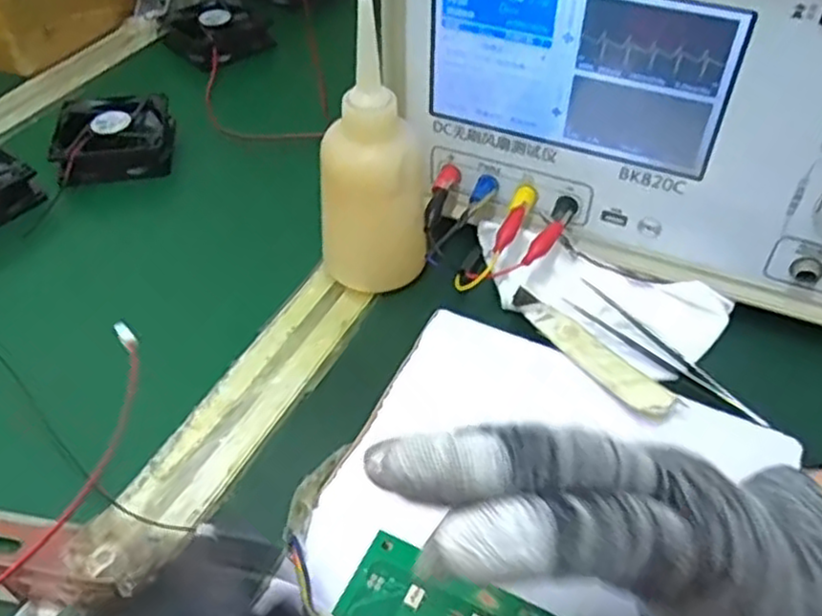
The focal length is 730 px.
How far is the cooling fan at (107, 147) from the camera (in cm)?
54.1
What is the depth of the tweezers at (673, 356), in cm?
39.2
